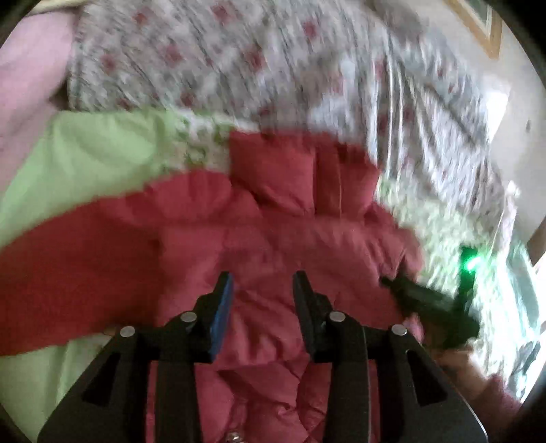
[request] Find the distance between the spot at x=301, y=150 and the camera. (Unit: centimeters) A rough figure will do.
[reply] around 32 centimeters
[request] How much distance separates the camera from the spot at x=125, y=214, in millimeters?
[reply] around 191 millimeters
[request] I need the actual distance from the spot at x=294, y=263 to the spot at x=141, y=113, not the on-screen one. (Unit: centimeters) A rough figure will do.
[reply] around 37 centimeters
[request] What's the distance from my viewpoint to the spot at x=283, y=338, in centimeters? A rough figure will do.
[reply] around 16 centimeters
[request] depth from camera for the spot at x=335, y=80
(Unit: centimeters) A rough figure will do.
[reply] around 29 centimeters
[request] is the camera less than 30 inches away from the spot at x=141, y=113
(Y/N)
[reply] Y
